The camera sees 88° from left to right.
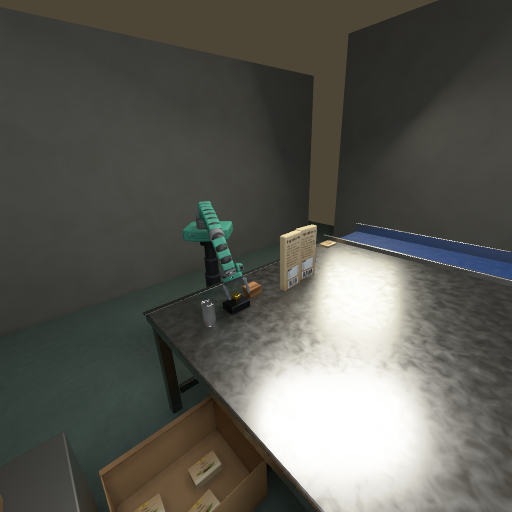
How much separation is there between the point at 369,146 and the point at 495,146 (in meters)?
1.52

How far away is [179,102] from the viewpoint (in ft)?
10.60

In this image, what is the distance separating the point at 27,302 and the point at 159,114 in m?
2.50

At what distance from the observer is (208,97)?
3451 mm

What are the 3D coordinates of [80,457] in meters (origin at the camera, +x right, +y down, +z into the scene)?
(-1.044, 1.199, 1.583)

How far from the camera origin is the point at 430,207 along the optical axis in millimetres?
3727

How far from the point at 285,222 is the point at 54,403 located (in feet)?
13.43

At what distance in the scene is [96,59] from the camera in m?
2.62

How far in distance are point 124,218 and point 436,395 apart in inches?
128.43

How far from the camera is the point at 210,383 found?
1.09m

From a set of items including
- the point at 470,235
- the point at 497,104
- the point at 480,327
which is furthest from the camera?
the point at 470,235

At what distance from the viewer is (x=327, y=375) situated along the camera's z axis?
1106mm

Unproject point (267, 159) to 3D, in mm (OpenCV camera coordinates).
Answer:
(189, -1584, 4367)

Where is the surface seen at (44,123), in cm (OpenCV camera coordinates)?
(-197.9, -124.0, 248.9)

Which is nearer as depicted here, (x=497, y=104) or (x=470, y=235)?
(x=497, y=104)

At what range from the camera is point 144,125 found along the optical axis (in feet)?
9.99

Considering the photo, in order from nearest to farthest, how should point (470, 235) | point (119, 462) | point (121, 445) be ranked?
point (119, 462) < point (121, 445) < point (470, 235)

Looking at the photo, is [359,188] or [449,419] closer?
[449,419]

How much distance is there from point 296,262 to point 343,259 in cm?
65.1

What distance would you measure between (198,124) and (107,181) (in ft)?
4.46

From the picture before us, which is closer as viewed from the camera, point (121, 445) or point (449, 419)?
point (449, 419)

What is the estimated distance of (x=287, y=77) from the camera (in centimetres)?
420.2

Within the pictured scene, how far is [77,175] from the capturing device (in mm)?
2756
